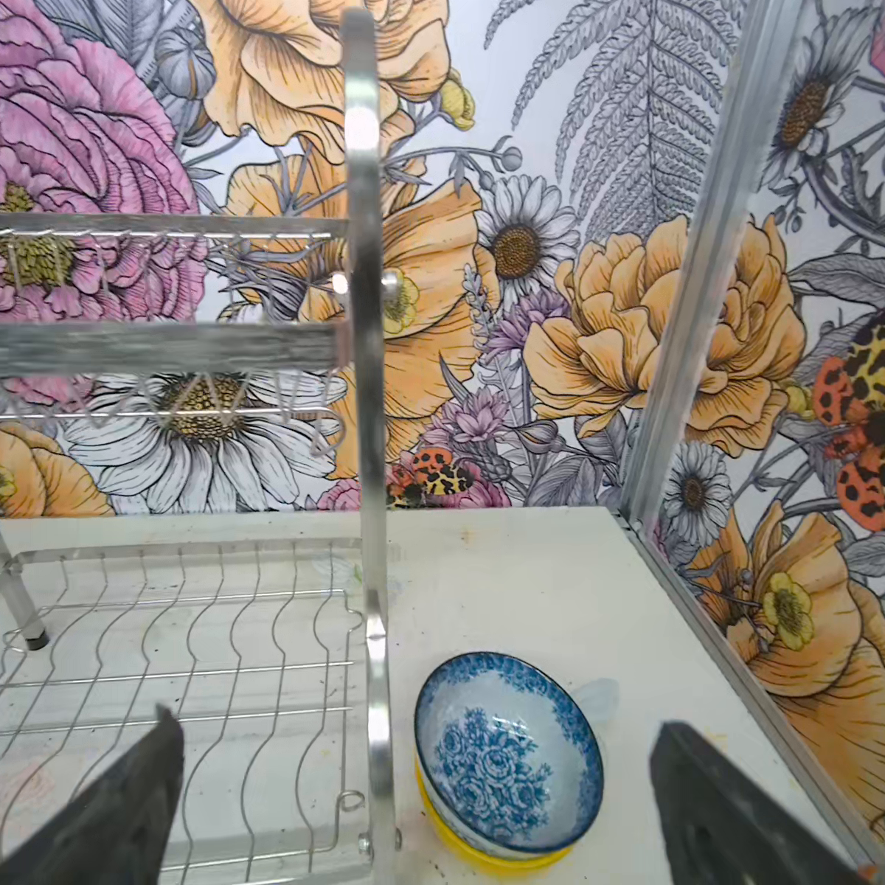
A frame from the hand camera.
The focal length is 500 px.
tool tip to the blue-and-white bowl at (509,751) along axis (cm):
16.1
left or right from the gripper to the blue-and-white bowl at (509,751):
right
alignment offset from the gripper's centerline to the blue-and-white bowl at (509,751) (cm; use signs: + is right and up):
6.5, -22.8
